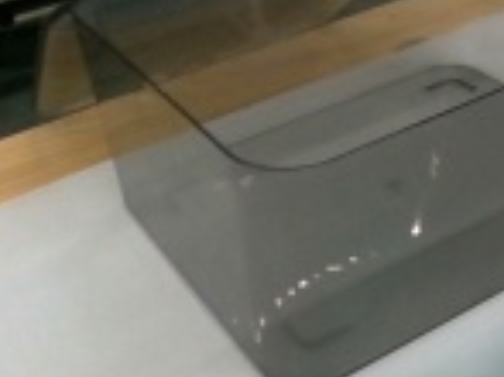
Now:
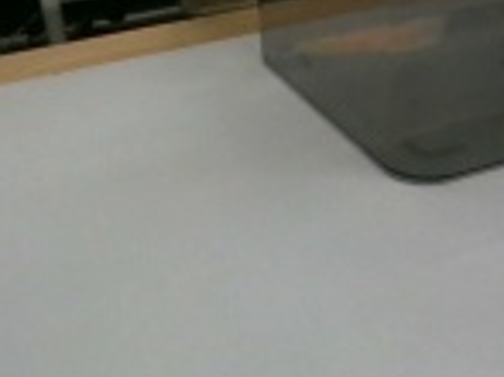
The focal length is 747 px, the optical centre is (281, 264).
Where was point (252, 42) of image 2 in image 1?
[109, 174]
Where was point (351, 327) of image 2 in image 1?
out of view
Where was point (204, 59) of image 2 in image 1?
[59, 205]
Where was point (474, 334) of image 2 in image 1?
out of view
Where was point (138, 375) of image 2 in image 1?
out of view
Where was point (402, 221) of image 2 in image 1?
out of view
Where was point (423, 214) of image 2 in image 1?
out of view
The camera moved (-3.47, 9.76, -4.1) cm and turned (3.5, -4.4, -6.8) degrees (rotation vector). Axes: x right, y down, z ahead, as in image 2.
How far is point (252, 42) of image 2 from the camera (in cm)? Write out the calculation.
Same point in image 1: (109, 174)
Lens distortion: small
Corrected for the turn = (109, 174) rotated by (-3.5, 4.4, 6.8) degrees = (178, 205)
Shift in y = 205 - 42 = 163 px
Pixels from centre = 205 - 264 = -59 px
Depth = (focal length * move down - pixels from centre * move ahead) / shift = (747 * 9.76 - (-59) * (-4.1)) / 163 = (7290.72 - 241.9) / 163 = 7048.82 / 163 = 43.2 cm
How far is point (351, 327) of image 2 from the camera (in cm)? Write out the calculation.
Same point in image 1: out of view, so can't triangulate
Estimated depth: about 24.2 cm
